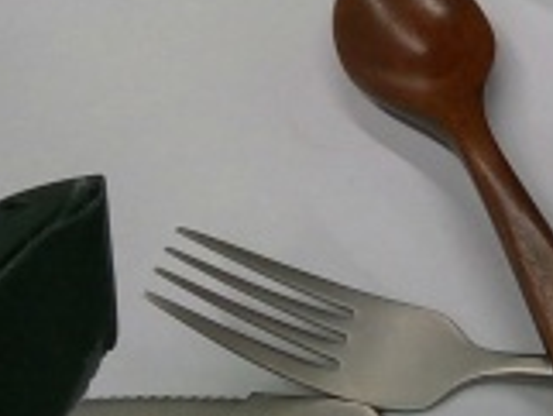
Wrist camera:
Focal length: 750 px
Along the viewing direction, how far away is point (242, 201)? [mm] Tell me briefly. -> From where the picture was taken, point (242, 201) is about 190 millimetres away.
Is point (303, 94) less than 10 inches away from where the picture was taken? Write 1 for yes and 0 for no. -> 1
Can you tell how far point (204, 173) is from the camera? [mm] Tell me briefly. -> The range from the camera to point (204, 173) is 200 millimetres.
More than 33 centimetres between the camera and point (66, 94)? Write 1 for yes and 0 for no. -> 0
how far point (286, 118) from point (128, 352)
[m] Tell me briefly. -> As the crow flies, point (286, 118) to point (128, 352) is 0.073 metres.
